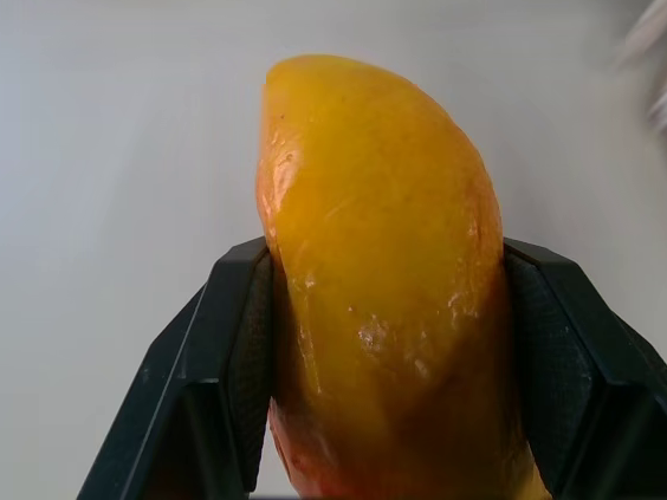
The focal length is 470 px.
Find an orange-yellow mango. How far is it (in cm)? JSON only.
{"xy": [377, 277], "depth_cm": 7.2}
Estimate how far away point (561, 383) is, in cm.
6.5
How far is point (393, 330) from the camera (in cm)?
7.0
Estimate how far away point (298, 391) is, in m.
0.075
